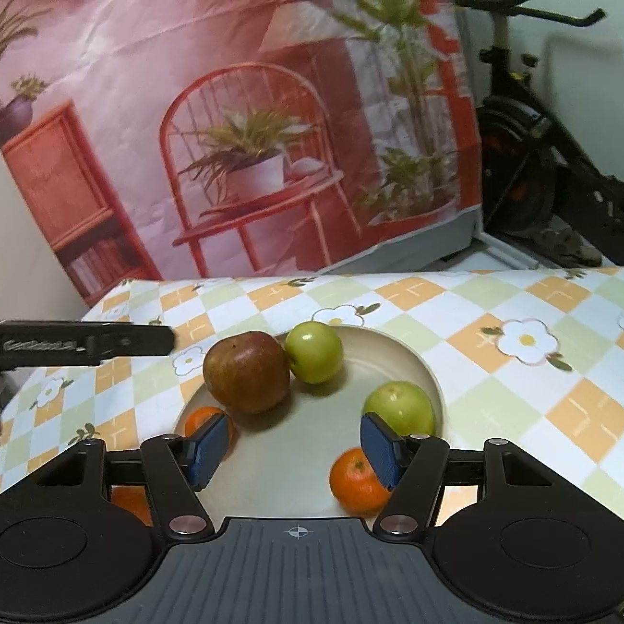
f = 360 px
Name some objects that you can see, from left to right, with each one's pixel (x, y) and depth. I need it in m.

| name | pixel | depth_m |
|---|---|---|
| red apple | [247, 372] | 0.248 |
| round beige plate | [279, 463] | 0.240 |
| green apple | [314, 351] | 0.262 |
| green apple | [404, 406] | 0.194 |

